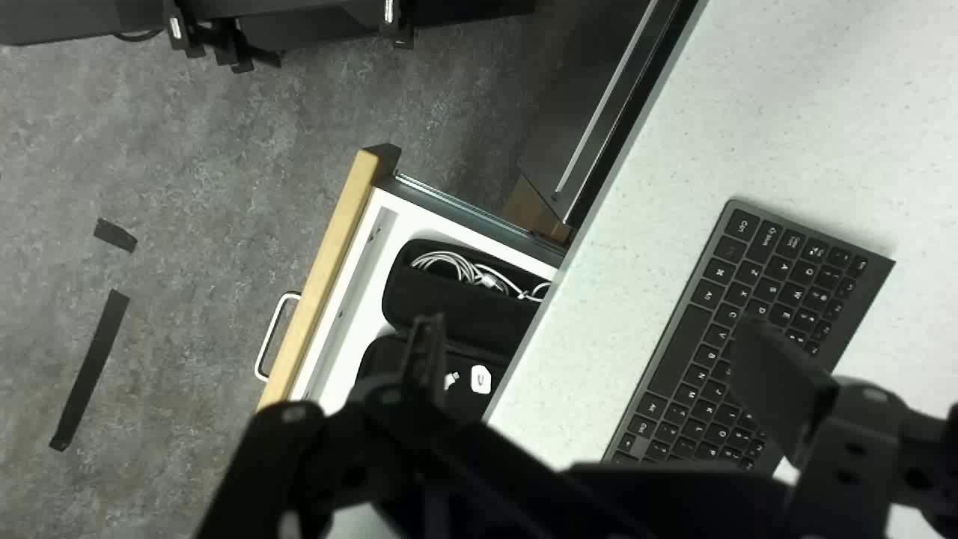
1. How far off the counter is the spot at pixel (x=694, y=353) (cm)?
About 1.6 cm.
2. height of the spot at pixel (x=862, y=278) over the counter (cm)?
About 1.6 cm.
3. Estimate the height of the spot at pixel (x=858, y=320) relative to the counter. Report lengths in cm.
About 1.6 cm.
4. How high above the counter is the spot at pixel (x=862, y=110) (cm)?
About 0.0 cm.
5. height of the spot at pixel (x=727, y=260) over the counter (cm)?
About 1.6 cm.
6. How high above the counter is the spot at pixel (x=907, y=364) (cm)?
About 0.0 cm.
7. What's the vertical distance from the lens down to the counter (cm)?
About 45.2 cm.
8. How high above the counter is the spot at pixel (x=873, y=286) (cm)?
About 1.6 cm.
